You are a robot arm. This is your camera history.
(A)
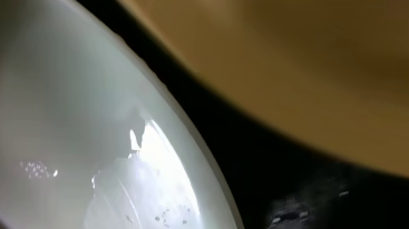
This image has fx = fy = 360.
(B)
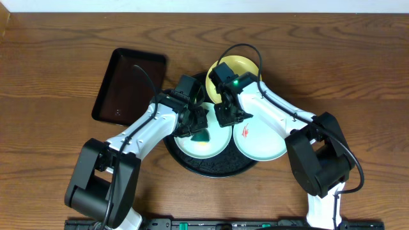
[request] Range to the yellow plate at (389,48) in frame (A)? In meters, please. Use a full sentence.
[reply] From the look of it, the yellow plate at (389,48) in frame (A) is 0.087 metres from the camera.
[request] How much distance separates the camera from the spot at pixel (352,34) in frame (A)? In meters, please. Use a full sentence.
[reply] Seen from the camera, the spot at pixel (352,34) in frame (A) lies at a depth of 0.087 metres.
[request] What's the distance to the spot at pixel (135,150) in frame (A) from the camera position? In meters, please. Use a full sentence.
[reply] From the lens, the spot at pixel (135,150) in frame (A) is about 0.105 metres away.
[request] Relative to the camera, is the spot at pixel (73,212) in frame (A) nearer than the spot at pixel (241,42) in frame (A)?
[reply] no
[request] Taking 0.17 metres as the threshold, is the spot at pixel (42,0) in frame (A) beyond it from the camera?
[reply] no
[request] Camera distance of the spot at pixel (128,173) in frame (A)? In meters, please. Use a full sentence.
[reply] Relative to the camera, the spot at pixel (128,173) in frame (A) sits at a depth of 0.107 metres.
